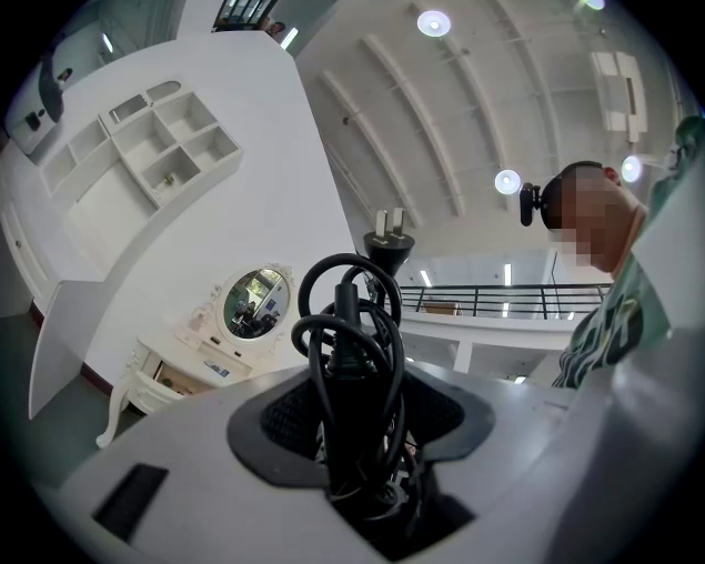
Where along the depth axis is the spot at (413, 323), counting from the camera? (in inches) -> 131.3 inches
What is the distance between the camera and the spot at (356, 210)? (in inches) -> 228.7 inches
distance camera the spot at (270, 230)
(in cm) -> 122.6 centimeters
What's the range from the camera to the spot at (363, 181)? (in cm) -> 492.2 centimeters
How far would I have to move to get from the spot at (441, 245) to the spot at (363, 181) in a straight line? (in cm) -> 324.7 centimeters
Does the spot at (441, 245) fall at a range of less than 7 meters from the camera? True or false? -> true
